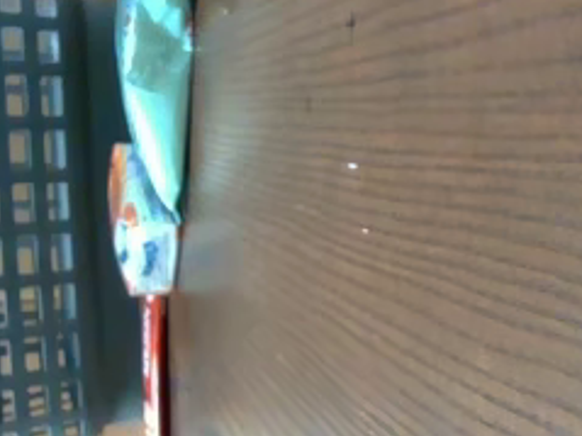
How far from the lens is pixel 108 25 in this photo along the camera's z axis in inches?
22.61

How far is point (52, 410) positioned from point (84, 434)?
0.033 metres

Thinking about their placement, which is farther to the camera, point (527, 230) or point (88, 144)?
point (88, 144)

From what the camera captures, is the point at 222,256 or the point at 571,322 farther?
the point at 222,256

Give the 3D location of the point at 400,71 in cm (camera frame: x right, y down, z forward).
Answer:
(2.5, -3.2, 17.7)

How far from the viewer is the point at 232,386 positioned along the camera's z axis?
347mm

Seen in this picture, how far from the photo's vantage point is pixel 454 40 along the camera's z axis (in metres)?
0.154

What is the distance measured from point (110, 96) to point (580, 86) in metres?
0.492

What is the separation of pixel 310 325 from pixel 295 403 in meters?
0.036

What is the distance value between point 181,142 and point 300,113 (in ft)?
0.569

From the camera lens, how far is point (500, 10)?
5.41 inches

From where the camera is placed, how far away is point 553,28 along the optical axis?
0.123 m

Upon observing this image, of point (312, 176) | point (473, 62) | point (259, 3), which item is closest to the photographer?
point (473, 62)

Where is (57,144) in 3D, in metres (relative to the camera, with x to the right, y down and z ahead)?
(-0.166, -0.051, 0.603)

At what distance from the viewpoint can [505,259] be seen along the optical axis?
138 millimetres

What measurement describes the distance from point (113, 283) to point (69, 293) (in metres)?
0.034

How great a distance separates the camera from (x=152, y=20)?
0.376m

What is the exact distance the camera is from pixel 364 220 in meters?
0.199

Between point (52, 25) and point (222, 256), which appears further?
point (52, 25)

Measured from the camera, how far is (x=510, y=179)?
5.36 inches

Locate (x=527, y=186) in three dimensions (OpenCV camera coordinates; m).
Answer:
(0.040, -0.005, 0.131)

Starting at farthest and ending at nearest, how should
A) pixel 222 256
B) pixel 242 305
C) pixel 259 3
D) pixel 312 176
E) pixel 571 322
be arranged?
pixel 222 256 > pixel 242 305 > pixel 259 3 > pixel 312 176 > pixel 571 322

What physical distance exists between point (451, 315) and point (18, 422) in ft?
1.741
